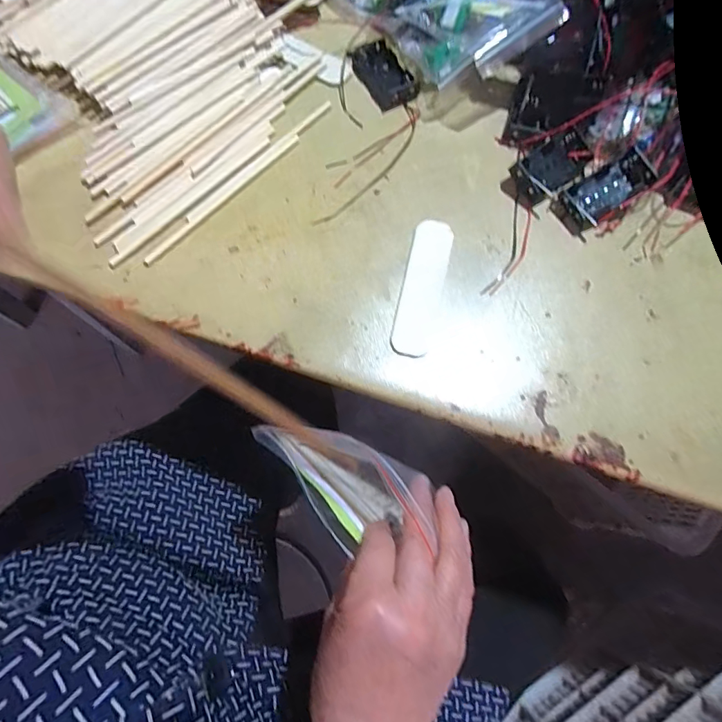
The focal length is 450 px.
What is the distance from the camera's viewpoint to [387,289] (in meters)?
0.32

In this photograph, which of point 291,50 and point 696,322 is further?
point 291,50

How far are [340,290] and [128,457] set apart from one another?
288 millimetres

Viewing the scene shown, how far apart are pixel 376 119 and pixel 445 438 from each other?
722 millimetres

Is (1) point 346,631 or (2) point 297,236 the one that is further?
(2) point 297,236

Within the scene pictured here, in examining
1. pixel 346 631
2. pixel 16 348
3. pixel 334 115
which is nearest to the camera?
pixel 346 631

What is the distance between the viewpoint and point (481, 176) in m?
0.35

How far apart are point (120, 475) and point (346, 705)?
32.0 centimetres

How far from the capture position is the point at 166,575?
36.3 cm

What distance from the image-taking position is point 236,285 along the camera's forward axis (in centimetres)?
31.4

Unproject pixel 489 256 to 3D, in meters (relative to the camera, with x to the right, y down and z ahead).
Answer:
(0.093, -0.075, 0.327)

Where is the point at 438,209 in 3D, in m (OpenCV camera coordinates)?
(0.058, -0.112, 0.338)

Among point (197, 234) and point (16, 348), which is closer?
point (197, 234)

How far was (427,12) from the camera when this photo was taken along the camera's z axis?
0.36 meters

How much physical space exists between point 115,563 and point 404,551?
9.63 inches

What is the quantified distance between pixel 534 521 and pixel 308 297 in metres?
0.77

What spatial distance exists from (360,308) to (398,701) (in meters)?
0.22

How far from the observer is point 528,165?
342 mm

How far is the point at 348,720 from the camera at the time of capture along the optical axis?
0.22m

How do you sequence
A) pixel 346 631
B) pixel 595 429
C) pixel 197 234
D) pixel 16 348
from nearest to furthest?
pixel 346 631 → pixel 595 429 → pixel 197 234 → pixel 16 348

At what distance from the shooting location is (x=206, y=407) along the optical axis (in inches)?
21.72

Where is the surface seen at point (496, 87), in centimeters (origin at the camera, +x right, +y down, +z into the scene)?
(11.3, -22.9, 38.1)

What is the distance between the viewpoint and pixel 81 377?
1.05 m
